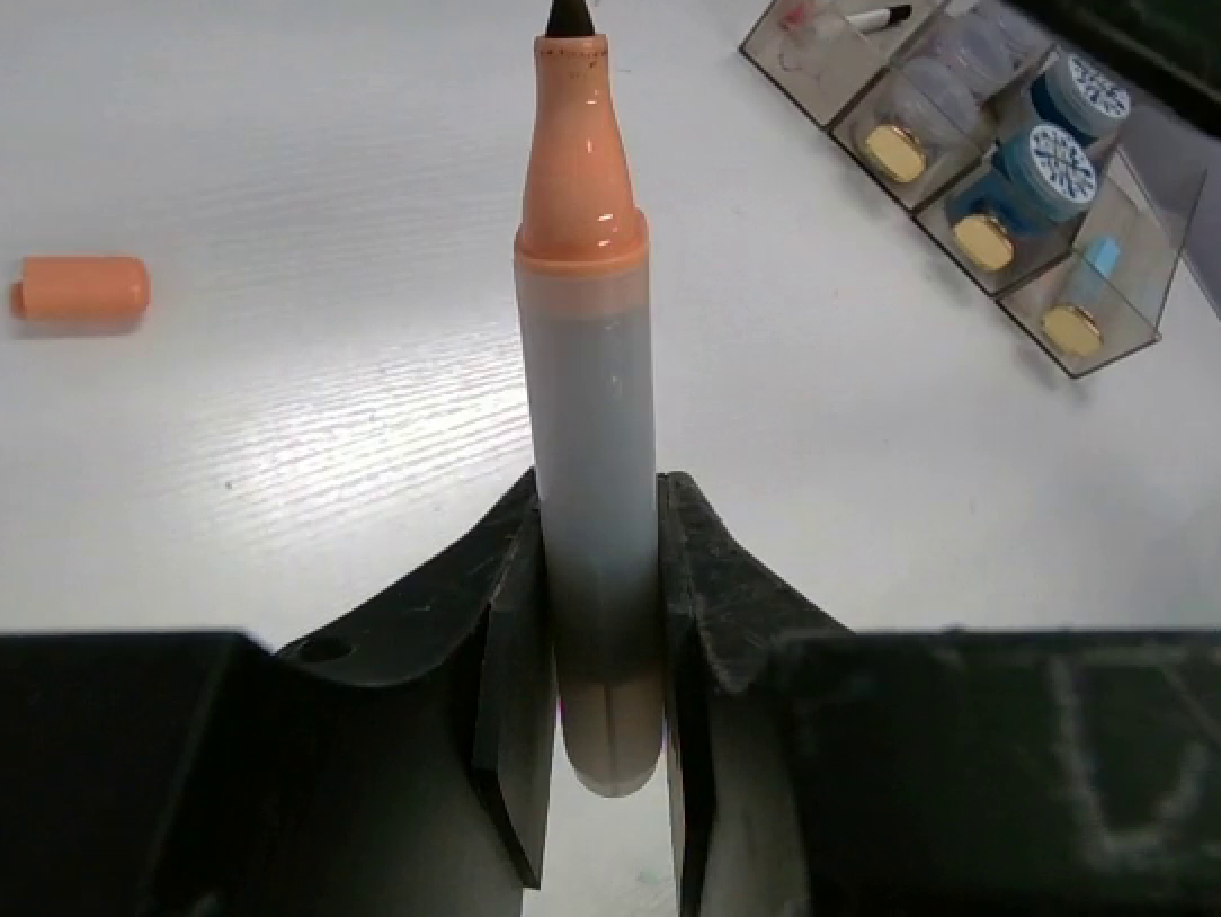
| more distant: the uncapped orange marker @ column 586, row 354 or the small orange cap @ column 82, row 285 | the small orange cap |
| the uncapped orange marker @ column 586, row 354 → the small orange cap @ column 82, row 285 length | 0.30 m |
